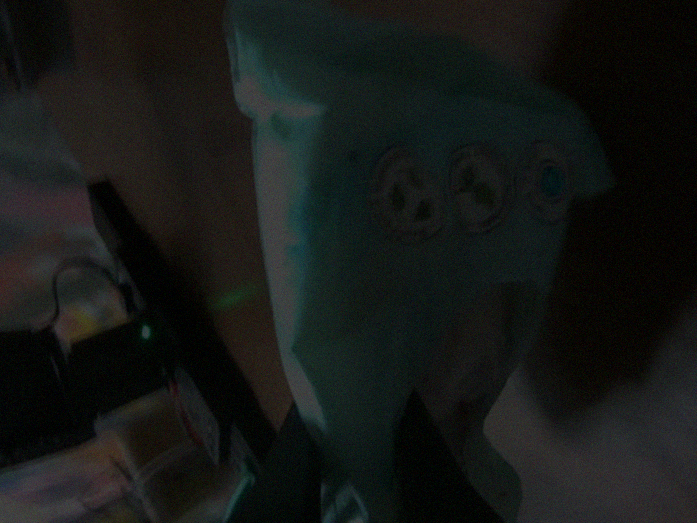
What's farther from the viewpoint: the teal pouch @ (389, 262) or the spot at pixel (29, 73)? the spot at pixel (29, 73)
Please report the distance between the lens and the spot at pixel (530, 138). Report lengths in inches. 3.2 inches
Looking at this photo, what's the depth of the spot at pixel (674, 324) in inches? 3.7 inches
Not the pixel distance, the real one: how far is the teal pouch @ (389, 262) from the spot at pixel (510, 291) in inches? 1.1 inches
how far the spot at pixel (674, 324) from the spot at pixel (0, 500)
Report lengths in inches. 65.6 inches
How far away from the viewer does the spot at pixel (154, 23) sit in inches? 9.8 inches
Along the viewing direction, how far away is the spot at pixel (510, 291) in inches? 3.4 inches
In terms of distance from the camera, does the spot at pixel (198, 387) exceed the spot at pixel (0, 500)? no
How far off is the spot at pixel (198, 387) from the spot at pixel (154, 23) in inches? 9.0 inches
